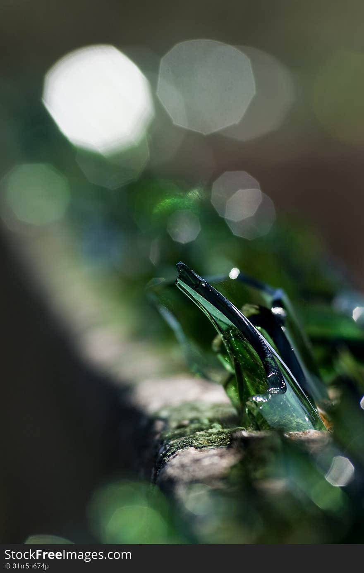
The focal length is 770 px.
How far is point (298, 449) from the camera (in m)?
0.174
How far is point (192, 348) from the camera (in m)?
0.210
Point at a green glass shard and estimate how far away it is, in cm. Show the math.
Location: (243, 349)
Endpoints: (177, 265), (314, 428)
Apparent size = sqrt((314 - 177)^2 + (428 - 265)^2) = 213 px
Physical size: about 5.0 cm
Distance = focal length * physical size / apparent size = 770 * 5.0 / 213 = 18.1 cm
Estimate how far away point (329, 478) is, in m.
0.169
